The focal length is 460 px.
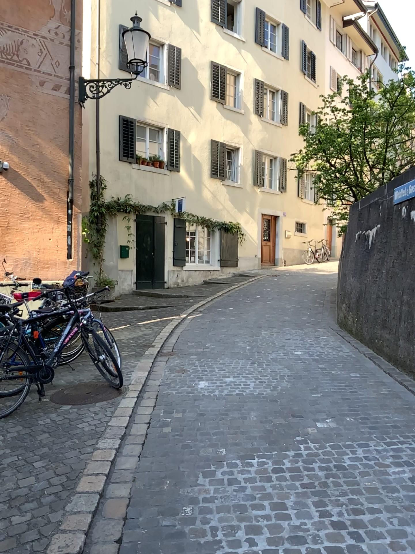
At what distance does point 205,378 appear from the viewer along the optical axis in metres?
4.94

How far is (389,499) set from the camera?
2590mm

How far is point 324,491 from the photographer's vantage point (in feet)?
8.79

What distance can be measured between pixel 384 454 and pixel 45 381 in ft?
9.92

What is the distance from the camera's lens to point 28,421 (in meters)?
3.84

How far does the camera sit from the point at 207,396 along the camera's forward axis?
4.39 m

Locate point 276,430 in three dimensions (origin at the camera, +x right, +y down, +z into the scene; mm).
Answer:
(529, 1202, 3576)

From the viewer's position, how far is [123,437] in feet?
11.4

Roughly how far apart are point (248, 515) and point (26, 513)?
1.18 meters

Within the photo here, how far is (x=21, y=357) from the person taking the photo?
13.9 feet

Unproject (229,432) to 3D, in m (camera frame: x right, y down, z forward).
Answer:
(0.16, 1.21, 3.54)

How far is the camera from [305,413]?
3.94 m

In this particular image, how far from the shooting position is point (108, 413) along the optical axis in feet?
12.9

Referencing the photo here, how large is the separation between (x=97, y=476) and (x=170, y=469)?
46 cm

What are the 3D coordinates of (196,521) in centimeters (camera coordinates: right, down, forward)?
(-6, 128, 240)
